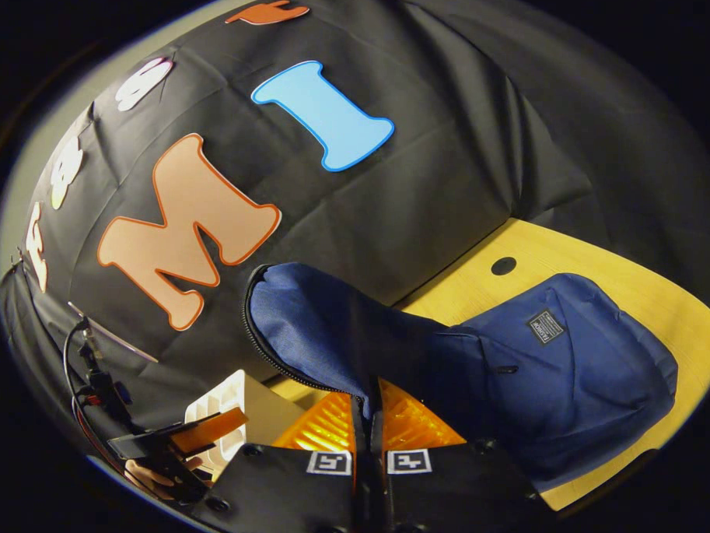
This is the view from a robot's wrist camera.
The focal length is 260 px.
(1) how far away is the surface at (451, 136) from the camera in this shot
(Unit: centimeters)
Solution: 41.8 centimeters
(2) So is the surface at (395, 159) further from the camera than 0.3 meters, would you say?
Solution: yes
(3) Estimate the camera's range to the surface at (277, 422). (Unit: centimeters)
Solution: 35.4 centimeters
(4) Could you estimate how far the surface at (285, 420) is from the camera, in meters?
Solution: 0.379 meters
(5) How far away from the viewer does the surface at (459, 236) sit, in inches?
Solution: 19.9 inches
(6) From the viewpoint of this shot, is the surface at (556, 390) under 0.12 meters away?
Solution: no
